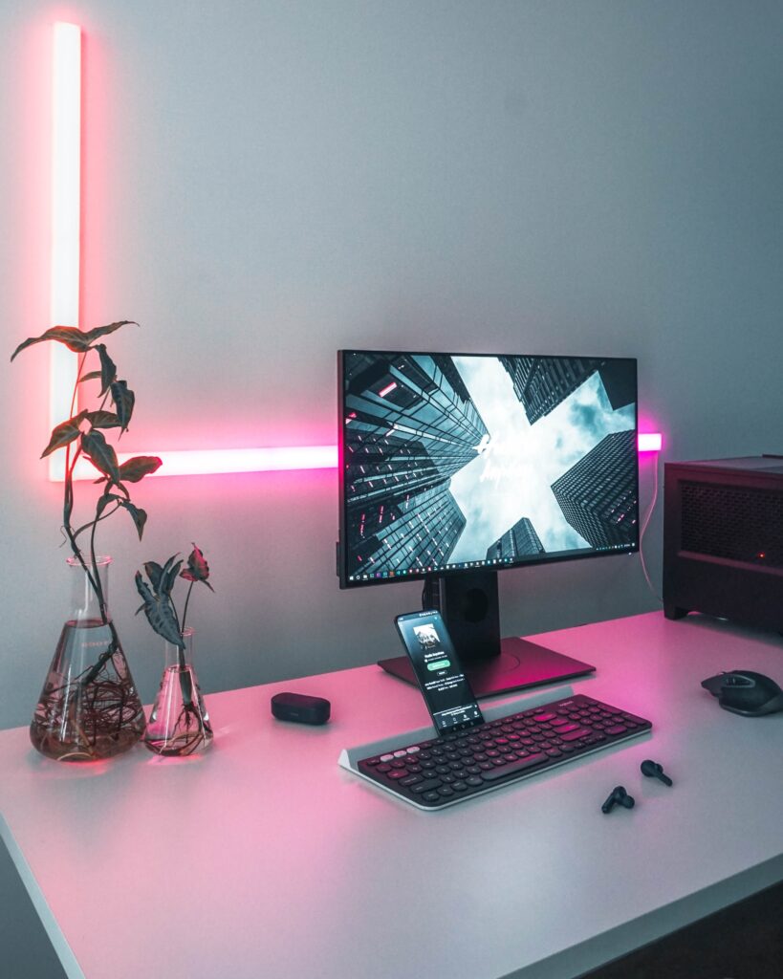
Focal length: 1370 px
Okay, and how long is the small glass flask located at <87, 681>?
0.23 metres.
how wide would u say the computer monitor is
0.44 metres.
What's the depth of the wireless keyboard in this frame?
1.53 metres.
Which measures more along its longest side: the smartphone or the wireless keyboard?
The wireless keyboard.
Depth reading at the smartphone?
1.63 metres.
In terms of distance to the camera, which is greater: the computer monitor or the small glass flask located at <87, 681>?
The computer monitor.
